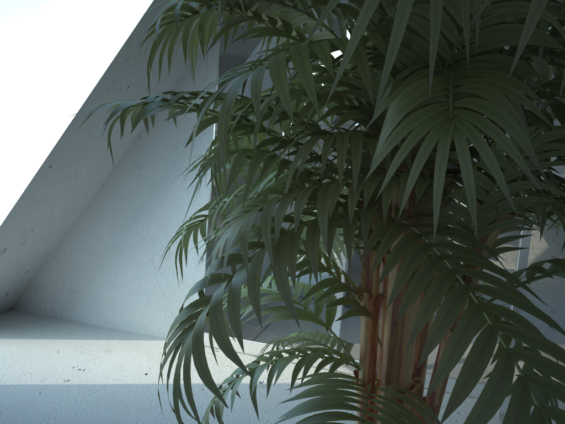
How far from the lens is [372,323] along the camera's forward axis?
72 centimetres

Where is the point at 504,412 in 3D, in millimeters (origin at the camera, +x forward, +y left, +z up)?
(1685, -765, -689)

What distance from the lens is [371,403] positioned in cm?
73

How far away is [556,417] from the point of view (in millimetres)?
400

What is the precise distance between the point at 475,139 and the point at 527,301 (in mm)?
185

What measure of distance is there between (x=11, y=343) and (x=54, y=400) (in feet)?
1.85

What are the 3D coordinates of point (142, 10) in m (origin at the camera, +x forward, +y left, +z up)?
(1.60, 0.46, 0.66)

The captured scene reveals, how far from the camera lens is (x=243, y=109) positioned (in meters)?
0.61

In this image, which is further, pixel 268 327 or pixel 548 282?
pixel 548 282

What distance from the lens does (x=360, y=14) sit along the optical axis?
11.8 inches

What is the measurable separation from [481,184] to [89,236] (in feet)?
6.67

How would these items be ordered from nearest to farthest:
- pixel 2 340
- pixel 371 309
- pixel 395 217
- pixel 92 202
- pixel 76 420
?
pixel 395 217, pixel 371 309, pixel 76 420, pixel 2 340, pixel 92 202

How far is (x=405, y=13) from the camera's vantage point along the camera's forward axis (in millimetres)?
302

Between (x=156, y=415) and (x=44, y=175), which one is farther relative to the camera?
(x=44, y=175)

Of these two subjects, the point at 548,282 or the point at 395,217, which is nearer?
the point at 395,217

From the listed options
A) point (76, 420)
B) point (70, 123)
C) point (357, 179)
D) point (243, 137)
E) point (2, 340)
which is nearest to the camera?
point (357, 179)

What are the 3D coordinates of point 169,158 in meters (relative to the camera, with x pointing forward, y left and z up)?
(2.10, 0.49, 0.23)

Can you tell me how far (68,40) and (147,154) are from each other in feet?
1.90

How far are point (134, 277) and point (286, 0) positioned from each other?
65.7 inches

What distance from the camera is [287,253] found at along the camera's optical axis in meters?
0.52

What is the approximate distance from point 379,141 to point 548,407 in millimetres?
271

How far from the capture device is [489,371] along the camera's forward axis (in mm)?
1812

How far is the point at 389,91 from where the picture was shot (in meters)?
0.51
